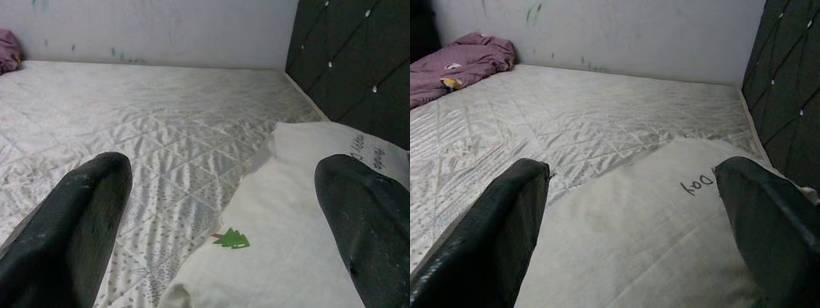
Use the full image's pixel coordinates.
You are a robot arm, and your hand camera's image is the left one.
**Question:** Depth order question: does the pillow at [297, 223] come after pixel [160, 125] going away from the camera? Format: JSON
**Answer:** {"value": false}

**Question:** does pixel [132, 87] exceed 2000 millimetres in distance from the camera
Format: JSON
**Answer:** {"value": false}

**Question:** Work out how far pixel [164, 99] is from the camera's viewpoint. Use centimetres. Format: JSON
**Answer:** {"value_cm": 107.7}

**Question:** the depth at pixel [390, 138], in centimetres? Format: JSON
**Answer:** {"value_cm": 73.6}

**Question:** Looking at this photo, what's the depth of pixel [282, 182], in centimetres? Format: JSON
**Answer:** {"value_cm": 48.2}

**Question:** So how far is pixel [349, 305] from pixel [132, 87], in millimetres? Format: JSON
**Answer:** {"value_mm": 1021}

